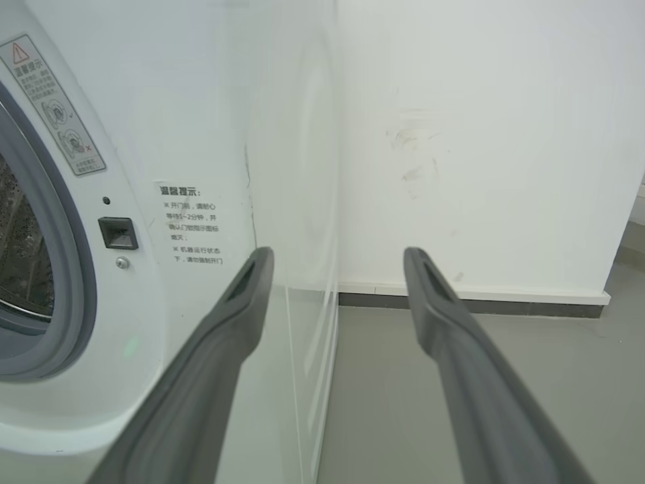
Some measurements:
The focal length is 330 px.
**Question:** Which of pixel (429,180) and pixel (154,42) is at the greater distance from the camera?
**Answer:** Pixel (429,180)

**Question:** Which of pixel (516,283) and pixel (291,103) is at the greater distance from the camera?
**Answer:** Pixel (516,283)

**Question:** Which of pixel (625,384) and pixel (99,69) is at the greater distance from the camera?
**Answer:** Pixel (625,384)

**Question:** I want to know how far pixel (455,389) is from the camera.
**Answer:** 73 millimetres

